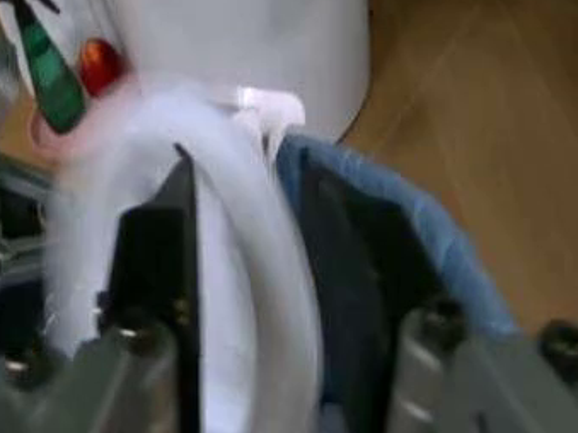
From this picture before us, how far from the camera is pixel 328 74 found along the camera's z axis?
2.399 feet

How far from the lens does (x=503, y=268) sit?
65.1cm

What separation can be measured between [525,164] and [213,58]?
1.284ft

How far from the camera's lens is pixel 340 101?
2.528ft

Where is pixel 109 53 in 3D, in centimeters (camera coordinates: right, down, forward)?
(-31.4, -21.6, 92.6)

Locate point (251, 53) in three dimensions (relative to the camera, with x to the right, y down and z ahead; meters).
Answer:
(-0.046, -0.147, 0.658)

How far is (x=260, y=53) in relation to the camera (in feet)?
2.170

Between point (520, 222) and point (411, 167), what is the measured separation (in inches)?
5.35

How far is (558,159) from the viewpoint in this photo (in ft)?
2.355

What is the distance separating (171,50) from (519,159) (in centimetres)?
44.0

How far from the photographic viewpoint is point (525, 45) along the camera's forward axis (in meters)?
0.834

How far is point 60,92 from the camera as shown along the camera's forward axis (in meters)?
0.897

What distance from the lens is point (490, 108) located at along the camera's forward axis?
78.3cm

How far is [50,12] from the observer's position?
889 millimetres

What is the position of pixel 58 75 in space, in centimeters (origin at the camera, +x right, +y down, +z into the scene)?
(-39.1, -18.0, 88.3)

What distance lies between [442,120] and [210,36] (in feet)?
1.105
